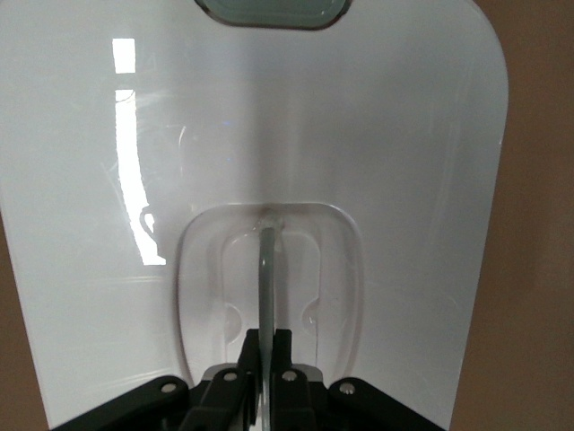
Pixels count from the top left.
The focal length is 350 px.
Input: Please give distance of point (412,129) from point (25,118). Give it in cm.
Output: 20 cm.
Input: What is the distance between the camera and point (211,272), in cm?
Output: 19 cm.
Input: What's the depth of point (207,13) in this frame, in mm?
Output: 159 mm.
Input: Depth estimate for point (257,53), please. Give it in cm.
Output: 17 cm.
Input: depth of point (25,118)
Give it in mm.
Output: 165 mm.
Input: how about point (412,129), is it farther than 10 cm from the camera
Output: Yes.
